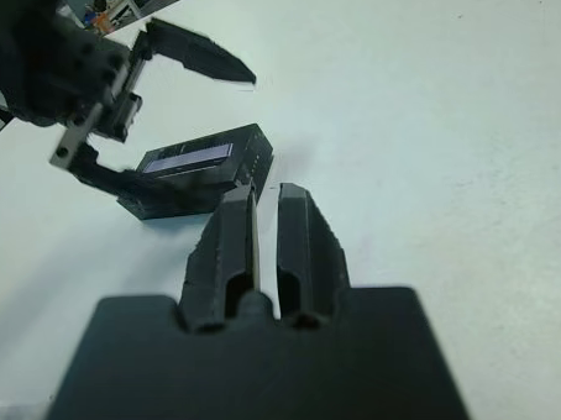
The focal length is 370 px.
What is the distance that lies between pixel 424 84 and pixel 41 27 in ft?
0.790

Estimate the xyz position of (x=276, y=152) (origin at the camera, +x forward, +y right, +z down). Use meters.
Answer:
(0.267, -0.003, -0.042)

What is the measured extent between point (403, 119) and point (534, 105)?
0.066 metres

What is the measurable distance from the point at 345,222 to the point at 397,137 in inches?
2.57

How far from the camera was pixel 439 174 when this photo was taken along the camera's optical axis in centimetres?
19.0

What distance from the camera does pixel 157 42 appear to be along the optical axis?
0.777 feet

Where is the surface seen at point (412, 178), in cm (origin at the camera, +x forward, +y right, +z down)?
(19.6, 6.9, -1.7)

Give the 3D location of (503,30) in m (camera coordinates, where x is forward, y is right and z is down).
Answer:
(0.240, 0.143, -0.116)

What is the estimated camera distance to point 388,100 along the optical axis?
0.812 ft

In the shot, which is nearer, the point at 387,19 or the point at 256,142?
the point at 256,142

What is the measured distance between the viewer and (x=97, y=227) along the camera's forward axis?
317 mm

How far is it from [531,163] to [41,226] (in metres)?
0.417

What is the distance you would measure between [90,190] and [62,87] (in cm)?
16.9

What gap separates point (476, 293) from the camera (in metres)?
0.146

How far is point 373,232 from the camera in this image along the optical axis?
18.5cm

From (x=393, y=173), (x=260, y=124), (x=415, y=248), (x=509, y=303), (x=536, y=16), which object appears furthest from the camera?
(x=260, y=124)

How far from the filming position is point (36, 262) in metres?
0.328

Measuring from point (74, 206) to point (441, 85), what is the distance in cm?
34.5

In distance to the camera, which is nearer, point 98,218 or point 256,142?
point 256,142

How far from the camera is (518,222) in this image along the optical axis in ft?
0.515

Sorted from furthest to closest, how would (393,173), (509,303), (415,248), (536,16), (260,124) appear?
(260,124) > (536,16) > (393,173) > (415,248) > (509,303)

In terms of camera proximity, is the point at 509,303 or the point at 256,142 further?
the point at 256,142

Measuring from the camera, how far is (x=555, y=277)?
137mm
